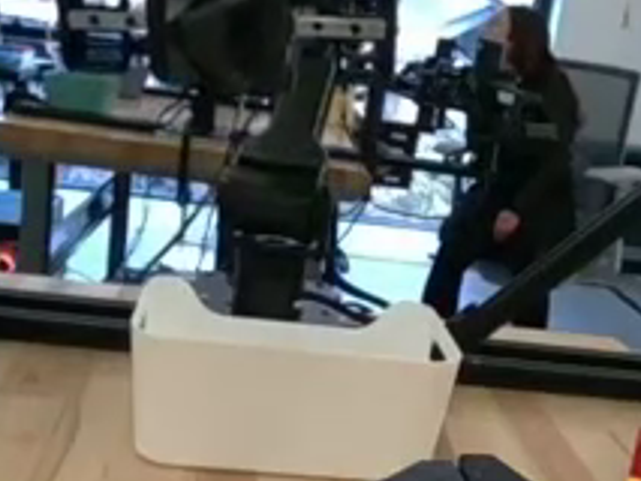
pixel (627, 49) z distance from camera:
180 inches
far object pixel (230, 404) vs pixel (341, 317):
pixel (341, 317)
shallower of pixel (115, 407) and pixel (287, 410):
pixel (287, 410)
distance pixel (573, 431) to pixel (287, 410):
10 inches
